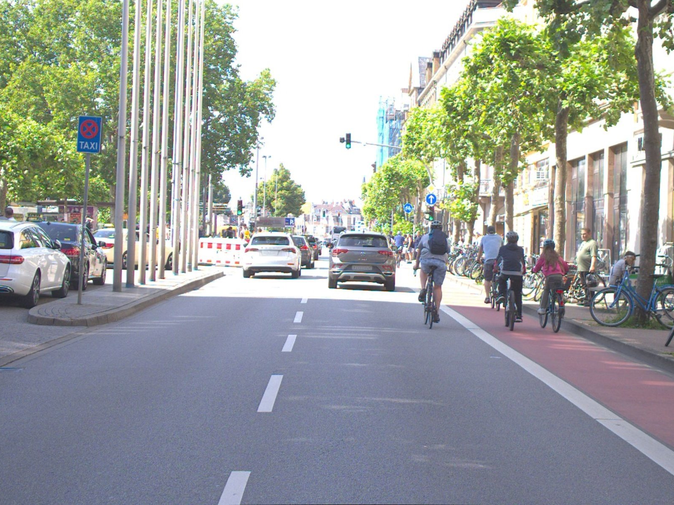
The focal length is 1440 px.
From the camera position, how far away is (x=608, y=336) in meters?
22.3

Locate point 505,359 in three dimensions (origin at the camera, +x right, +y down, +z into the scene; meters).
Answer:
(2.14, 1.35, 18.35)

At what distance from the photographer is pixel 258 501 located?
27.1 ft

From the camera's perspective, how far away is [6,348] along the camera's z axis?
707 inches

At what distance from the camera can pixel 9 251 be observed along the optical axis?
24433mm

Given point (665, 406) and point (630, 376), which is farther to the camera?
point (630, 376)

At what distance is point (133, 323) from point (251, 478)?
1534 cm

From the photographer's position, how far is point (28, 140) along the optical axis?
53062mm

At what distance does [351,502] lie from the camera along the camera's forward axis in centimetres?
825

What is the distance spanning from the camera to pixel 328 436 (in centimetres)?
1084

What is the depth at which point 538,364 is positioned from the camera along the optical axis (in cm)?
1789

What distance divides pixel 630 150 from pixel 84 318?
31132mm

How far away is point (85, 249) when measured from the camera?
30.3 meters

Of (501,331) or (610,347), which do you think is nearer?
(610,347)

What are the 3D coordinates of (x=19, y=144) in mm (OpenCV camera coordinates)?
(-11641, -3912, 52963)

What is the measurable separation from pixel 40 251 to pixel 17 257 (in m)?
0.75

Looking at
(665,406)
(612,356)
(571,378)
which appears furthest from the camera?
(612,356)

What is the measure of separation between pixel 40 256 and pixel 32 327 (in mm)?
3519

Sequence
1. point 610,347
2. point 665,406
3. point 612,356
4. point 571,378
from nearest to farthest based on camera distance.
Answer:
1. point 665,406
2. point 571,378
3. point 612,356
4. point 610,347

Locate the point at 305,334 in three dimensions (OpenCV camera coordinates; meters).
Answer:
(-0.47, 1.21, 21.40)

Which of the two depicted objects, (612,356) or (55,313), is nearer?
(612,356)

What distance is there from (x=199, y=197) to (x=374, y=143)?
33.5 m

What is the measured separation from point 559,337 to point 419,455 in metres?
13.7
